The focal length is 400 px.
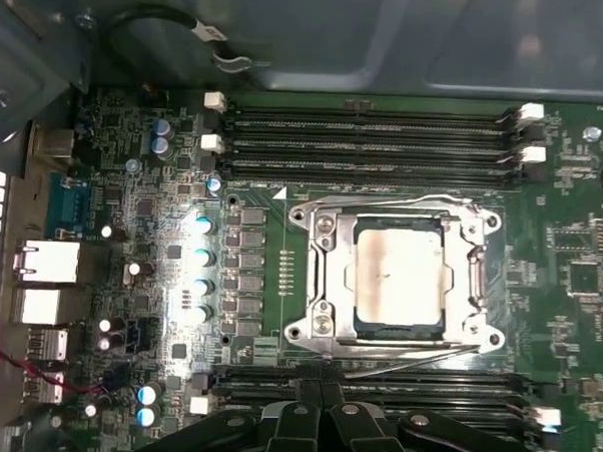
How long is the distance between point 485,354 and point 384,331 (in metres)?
0.051

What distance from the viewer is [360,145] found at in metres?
0.199

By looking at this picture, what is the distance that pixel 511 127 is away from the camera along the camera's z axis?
19.2cm

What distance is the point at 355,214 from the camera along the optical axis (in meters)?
0.190

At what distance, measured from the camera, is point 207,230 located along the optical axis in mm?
185

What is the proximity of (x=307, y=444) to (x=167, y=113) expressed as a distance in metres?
0.169

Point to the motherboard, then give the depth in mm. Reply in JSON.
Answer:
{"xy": [156, 185], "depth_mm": 195}

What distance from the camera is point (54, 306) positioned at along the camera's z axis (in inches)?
6.27

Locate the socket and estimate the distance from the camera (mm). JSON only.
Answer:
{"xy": [321, 276], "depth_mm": 186}

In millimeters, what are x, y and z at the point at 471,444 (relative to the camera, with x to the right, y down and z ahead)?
(42, 54, 98)

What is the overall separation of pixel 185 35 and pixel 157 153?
5.6 centimetres

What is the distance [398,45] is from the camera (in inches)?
6.53

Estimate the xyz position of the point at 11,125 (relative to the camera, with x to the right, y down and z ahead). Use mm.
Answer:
(-107, -37, 143)

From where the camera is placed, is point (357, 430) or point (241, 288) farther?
point (241, 288)

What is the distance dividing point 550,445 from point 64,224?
0.238 m

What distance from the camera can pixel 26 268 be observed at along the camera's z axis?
0.524 ft

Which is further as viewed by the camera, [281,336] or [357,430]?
[281,336]

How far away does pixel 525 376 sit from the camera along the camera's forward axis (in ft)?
0.614

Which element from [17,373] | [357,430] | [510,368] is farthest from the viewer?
[510,368]
